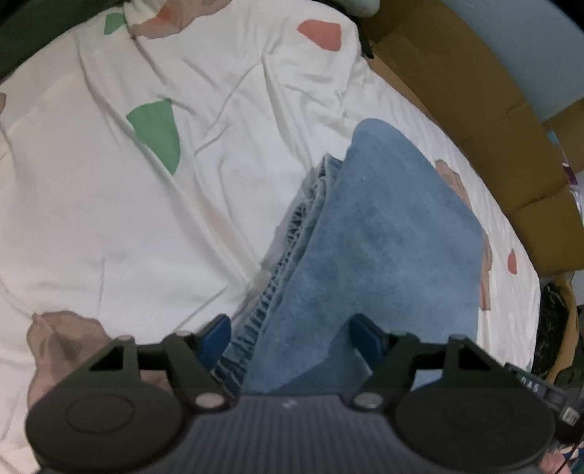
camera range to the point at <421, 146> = 0.35 m
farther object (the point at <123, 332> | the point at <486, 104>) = The point at <486, 104>
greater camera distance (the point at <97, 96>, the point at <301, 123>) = The point at <301, 123>
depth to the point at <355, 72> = 0.32 m
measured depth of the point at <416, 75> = 0.45 m
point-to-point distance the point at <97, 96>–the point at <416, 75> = 0.60 m
